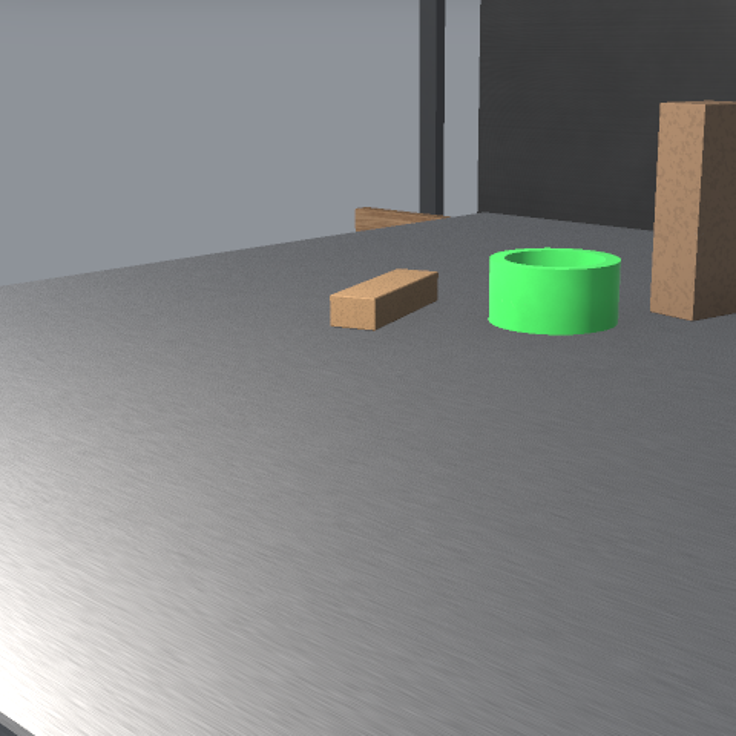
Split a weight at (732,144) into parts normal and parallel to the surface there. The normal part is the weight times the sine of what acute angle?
around 0°
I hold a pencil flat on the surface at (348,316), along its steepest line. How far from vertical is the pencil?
around 0°
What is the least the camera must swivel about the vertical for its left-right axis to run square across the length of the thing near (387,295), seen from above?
around 26°
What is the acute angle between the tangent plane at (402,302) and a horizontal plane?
around 90°
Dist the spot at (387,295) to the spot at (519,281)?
around 10.0 cm
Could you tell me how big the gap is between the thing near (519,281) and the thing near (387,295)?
around 6.0 cm
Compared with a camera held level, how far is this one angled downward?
around 15°
